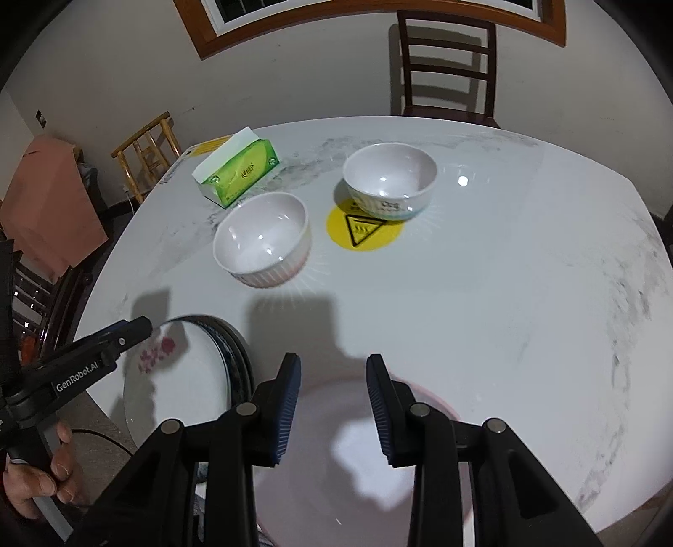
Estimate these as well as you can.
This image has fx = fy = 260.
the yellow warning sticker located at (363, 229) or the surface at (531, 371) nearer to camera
The surface at (531, 371)

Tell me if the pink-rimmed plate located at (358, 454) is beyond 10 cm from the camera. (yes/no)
Yes

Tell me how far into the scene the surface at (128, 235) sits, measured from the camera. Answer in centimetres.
47 cm

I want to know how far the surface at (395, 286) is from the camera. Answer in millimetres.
269 mm

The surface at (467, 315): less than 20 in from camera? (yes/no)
Yes

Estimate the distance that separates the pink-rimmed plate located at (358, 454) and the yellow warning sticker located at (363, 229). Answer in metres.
0.25 m

